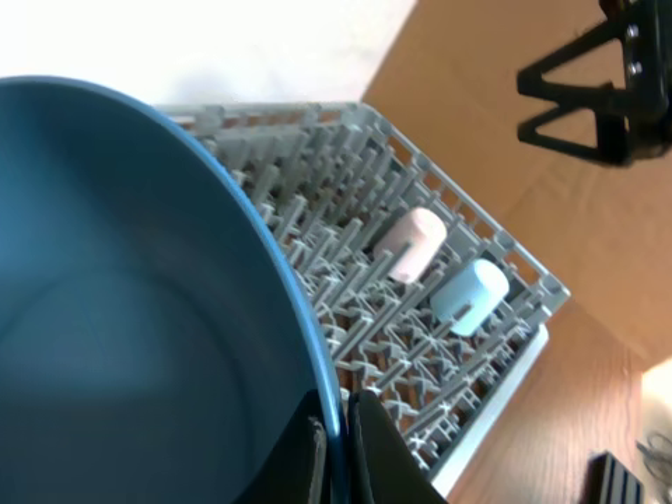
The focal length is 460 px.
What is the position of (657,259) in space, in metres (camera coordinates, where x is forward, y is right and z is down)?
(0.802, 0.578, 0.014)

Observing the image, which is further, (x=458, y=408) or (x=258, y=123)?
(x=258, y=123)

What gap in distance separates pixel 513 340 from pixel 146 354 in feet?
2.028

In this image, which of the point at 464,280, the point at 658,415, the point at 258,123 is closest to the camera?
the point at 464,280

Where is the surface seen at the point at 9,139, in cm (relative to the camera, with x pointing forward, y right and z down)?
(13.5, -9.7, -3.3)

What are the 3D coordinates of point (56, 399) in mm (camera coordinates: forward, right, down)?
(152, -94, 49)

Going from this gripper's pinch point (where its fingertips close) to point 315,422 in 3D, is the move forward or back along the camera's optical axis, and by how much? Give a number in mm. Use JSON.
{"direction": "back", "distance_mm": 18}

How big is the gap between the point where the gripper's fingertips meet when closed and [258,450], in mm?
46

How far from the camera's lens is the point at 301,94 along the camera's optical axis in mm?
847

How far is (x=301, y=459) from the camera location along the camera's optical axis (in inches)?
2.53

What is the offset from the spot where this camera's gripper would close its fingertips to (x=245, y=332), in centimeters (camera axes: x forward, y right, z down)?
(3.9, -2.7, -1.0)

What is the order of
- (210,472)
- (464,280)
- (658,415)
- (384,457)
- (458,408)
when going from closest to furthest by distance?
(384,457) < (210,472) < (458,408) < (464,280) < (658,415)

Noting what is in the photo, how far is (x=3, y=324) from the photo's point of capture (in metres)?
0.159

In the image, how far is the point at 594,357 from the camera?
0.778 metres

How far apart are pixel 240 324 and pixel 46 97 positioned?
0.267 ft

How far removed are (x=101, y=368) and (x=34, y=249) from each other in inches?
1.85

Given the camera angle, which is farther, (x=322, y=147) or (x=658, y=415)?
(x=658, y=415)

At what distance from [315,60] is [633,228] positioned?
0.646m

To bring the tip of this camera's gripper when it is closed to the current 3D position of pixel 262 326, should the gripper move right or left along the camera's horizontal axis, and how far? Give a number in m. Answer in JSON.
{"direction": "left", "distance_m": 0.022}

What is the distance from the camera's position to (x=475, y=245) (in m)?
0.736

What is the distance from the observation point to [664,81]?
239mm

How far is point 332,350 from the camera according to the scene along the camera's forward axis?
496 millimetres

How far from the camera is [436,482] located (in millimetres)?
426

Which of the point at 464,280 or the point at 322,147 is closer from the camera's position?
the point at 464,280

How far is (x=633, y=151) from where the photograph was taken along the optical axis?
0.312 metres

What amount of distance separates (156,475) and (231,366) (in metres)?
0.041

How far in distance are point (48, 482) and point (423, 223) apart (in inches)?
19.76
